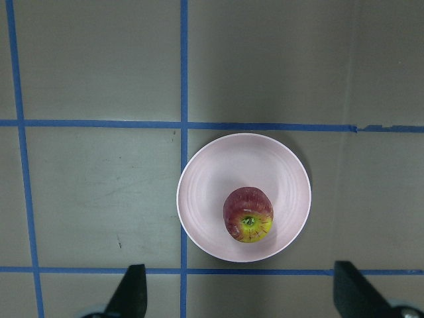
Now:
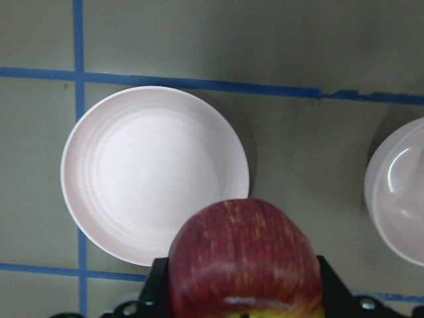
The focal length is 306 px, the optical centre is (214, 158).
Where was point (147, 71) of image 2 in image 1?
[233, 119]
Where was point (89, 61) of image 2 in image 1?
[191, 114]
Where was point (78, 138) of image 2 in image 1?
[187, 170]
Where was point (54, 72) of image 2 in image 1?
[166, 123]
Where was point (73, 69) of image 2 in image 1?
[180, 121]
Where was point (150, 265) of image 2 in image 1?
[238, 259]
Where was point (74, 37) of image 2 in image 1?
[182, 98]
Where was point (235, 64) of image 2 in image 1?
[296, 111]
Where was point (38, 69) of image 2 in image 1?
[154, 121]
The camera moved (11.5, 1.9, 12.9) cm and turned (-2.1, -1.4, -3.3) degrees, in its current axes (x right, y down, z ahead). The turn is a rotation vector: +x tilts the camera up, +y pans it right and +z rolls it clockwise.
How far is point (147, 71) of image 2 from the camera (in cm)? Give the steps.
Match in image 1: (233, 119)
Lens distortion: small
Corrected for the turn = (233, 119) rotated by (2.1, 1.4, 3.3) degrees = (243, 109)
Disparity in x = 243 - 147 = 96 px
Pixels from centre = 243 - 214 = 29 px
Depth = (focal length * move right - pixels from centre * move ahead) / disparity = (306 * 11.5 - 29 * 12.9) / 96 = (3519 - 374.1) / 96 = 3144.9 / 96 = 32.8 cm
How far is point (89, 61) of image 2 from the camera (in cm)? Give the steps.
Match in image 1: (191, 114)
Lens distortion: small
Corrected for the turn = (191, 114) rotated by (2.1, 1.4, 3.3) degrees = (201, 102)
Disparity in x = 201 - 89 = 112 px
Pixels from centre = 201 - 214 = -13 px
Depth = (focal length * move right - pixels from centre * move ahead) / disparity = (306 * 11.5 - (-13) * 12.9) / 112 = (3519 - (-167.7)) / 112 = 3686.7 / 112 = 32.9 cm
